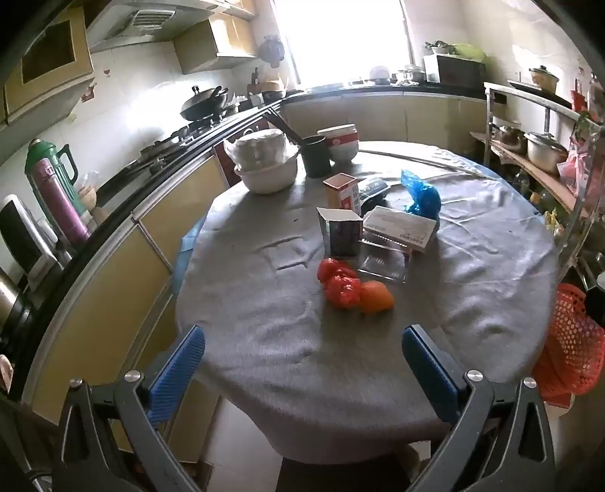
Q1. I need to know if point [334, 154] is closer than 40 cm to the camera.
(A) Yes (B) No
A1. B

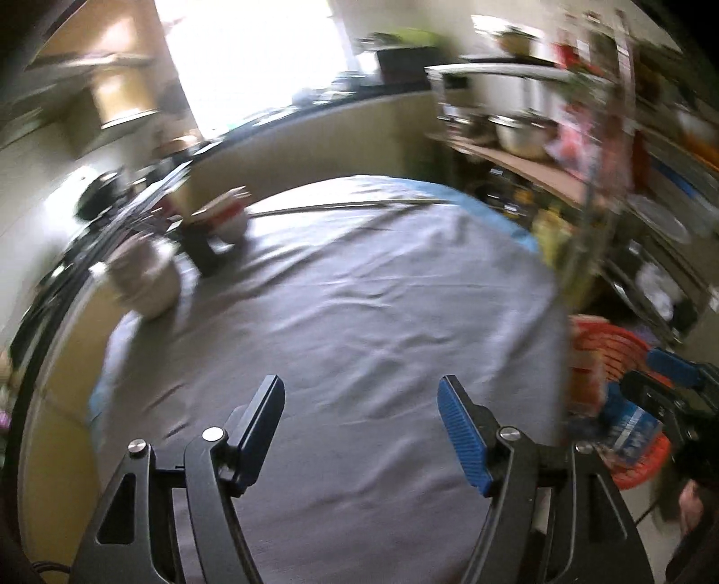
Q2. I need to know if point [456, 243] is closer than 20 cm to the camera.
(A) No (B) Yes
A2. A

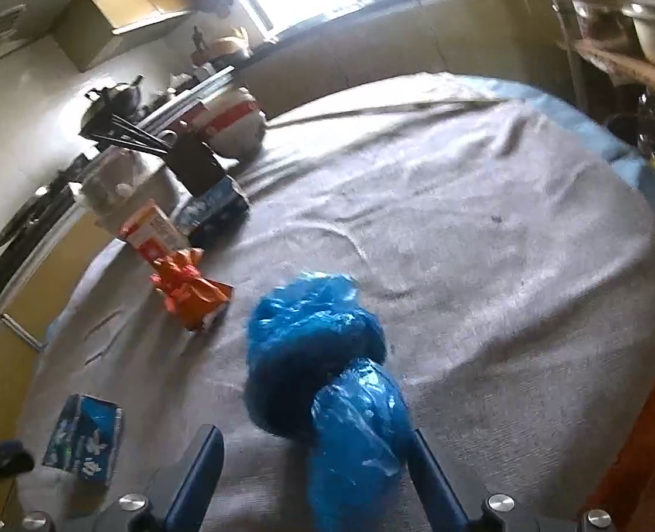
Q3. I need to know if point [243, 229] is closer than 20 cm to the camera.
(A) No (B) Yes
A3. A

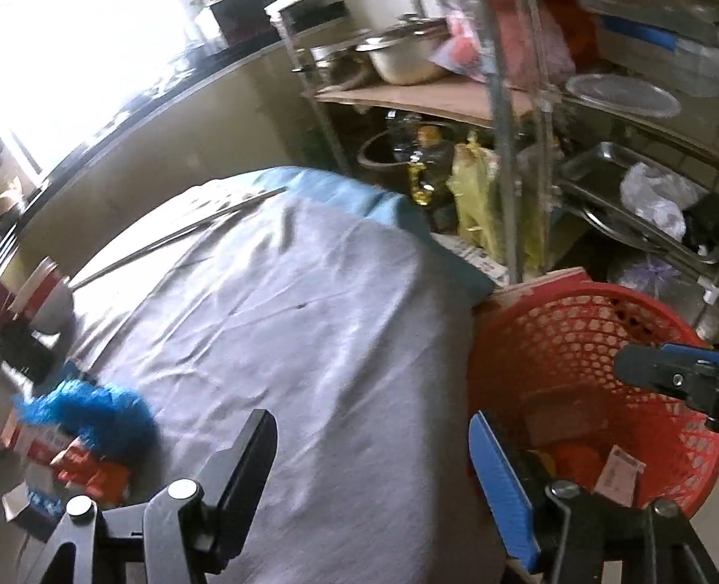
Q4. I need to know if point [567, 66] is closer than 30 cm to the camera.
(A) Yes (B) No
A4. B

